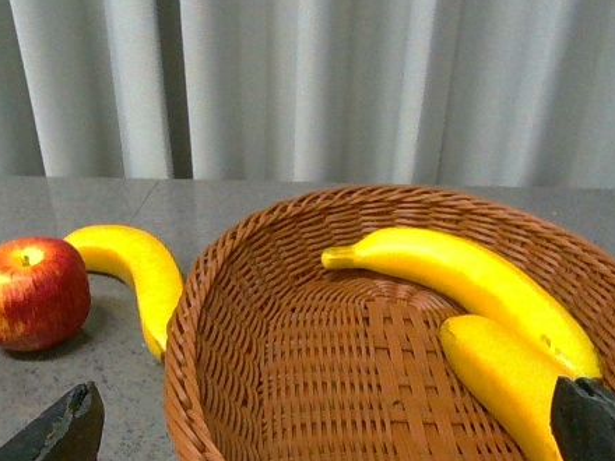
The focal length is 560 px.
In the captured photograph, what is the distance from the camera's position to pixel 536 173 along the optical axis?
2.167 feet

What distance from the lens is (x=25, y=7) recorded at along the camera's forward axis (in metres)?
0.56

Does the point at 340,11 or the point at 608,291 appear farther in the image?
the point at 340,11

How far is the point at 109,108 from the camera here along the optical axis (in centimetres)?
64.6

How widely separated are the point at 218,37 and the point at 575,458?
1.826 feet

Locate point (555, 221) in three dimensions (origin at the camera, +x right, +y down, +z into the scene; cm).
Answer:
(24.4, -0.8, 56.8)

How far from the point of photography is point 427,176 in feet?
2.19

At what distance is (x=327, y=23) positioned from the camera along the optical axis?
0.57m

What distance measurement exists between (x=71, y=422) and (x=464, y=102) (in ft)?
2.04

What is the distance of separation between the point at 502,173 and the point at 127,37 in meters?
0.44

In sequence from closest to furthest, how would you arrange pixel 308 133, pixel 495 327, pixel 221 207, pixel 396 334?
pixel 495 327 → pixel 396 334 → pixel 221 207 → pixel 308 133

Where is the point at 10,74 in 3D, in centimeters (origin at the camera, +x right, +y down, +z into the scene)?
(-33.3, -17.5, 61.0)

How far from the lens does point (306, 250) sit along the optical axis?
0.41 meters

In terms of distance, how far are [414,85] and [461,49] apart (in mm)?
65

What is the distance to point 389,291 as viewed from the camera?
40.2 cm

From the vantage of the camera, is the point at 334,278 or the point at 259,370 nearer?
the point at 259,370

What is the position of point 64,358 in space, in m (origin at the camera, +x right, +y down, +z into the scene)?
(-0.155, 0.082, 0.341)

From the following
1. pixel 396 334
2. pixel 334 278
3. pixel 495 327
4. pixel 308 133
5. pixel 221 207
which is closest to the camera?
pixel 495 327

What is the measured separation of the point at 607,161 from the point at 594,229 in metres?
0.15

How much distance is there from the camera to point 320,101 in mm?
610

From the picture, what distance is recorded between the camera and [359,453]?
0.27 metres

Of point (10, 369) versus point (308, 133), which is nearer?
point (10, 369)

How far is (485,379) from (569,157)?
0.46 meters
